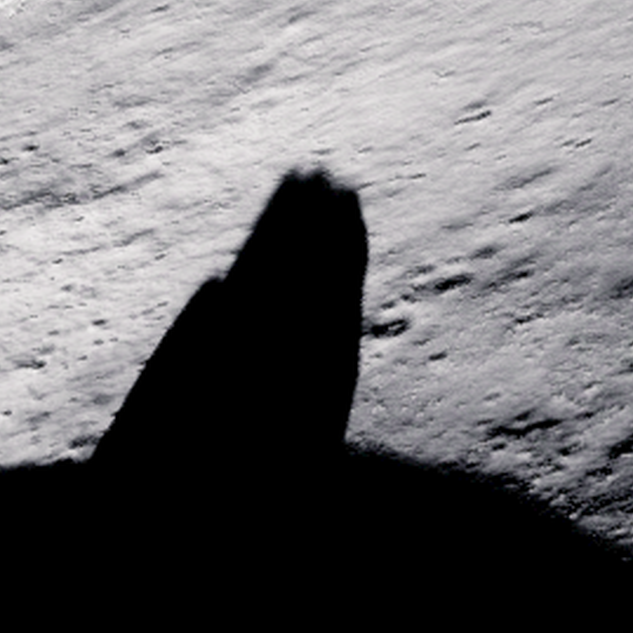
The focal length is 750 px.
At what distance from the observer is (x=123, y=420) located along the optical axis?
14.0 m

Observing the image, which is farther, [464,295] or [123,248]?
[123,248]

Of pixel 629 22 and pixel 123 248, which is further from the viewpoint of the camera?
pixel 123 248

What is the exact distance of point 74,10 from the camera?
4011 centimetres

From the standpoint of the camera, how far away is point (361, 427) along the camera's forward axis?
10.7 metres

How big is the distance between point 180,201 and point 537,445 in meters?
14.0

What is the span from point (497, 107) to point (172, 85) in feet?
45.8

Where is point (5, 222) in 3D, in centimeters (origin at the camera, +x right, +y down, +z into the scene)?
(-922, -286, 2343)

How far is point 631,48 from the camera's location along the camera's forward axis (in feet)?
46.2

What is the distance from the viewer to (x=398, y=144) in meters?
16.7

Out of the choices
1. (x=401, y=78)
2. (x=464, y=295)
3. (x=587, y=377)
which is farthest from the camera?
(x=401, y=78)

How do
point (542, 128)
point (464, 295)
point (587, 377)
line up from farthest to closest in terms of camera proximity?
1. point (542, 128)
2. point (464, 295)
3. point (587, 377)

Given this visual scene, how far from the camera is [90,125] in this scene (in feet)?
86.3

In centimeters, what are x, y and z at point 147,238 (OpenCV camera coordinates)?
(-422, -200, 1950)

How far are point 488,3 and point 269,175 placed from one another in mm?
7377

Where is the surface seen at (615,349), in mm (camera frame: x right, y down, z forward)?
(3676, 396, 8940)

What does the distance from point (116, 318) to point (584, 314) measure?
10.9 m

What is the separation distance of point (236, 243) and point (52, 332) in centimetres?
472

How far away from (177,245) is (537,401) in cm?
1157

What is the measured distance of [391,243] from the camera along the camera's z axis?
1401 centimetres

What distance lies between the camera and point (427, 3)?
21.3 meters

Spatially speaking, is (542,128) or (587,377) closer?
(587,377)

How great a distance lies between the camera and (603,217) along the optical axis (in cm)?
1109
